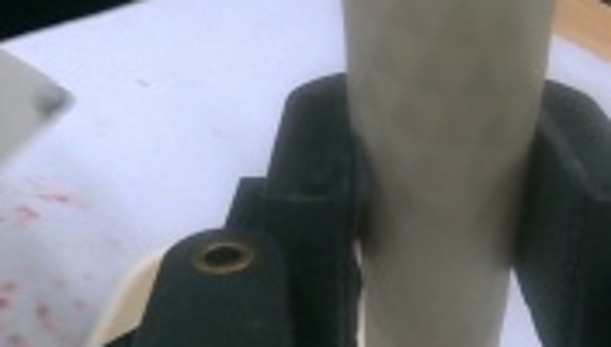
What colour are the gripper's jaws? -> Very dark, nearly black
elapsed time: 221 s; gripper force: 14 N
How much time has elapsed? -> The elapsed time is 221 s.
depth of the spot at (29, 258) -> 27.5 cm.
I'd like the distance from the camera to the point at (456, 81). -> 7.8 cm.
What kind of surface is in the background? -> A white surface with red marks
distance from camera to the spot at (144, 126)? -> 33.7 cm.
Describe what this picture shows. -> A dark gripper holds an upright, pale greyish-beige cylindrical object between its jaws. Behind it is a white surface with scattered red marks, and part of a light-coloured object is visible at the left edge. The image is rather blurry.
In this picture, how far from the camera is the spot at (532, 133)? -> 8.8 cm.
